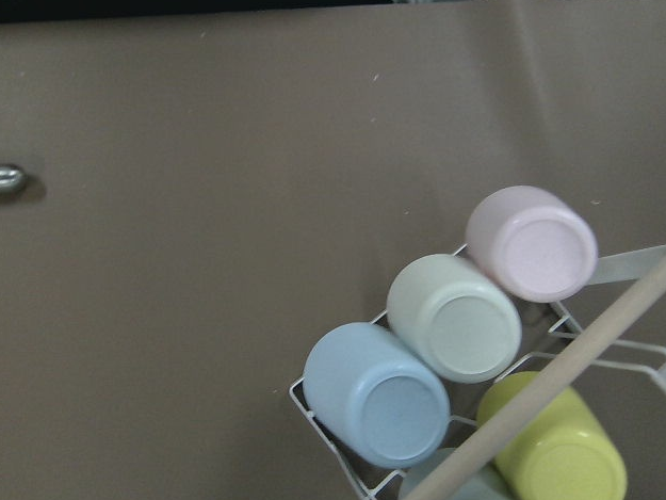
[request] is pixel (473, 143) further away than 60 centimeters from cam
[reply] nope
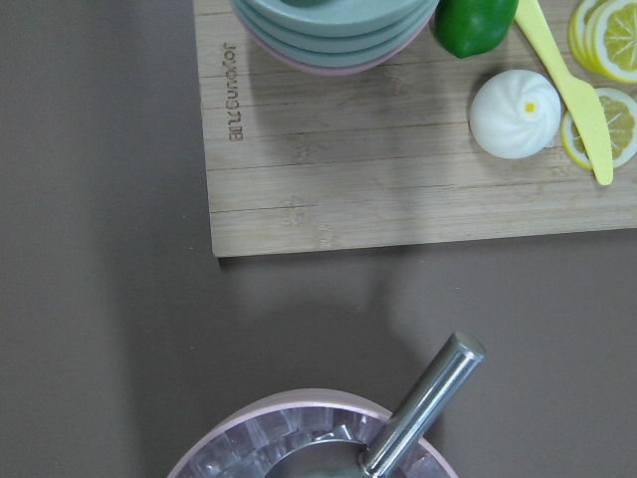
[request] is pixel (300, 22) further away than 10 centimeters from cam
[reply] yep
